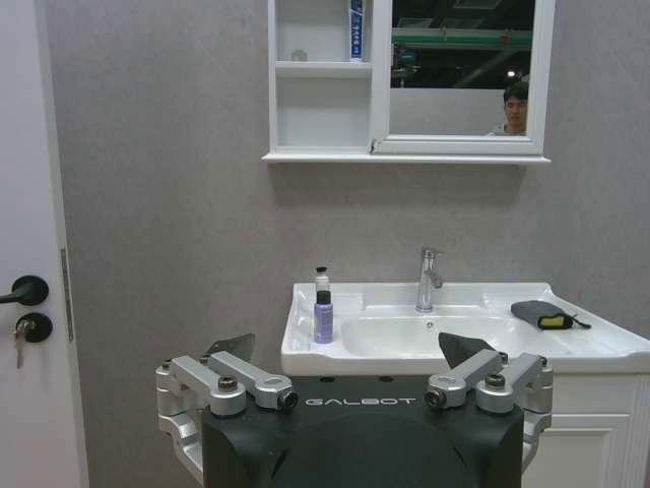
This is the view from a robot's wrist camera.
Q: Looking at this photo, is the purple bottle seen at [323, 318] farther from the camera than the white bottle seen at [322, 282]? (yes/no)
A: no
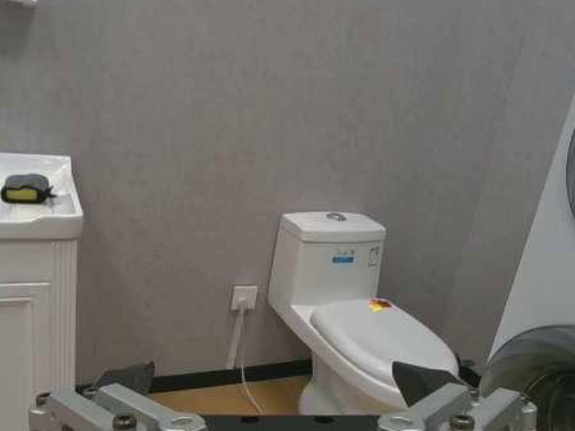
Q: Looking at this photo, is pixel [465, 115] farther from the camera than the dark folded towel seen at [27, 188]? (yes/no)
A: yes
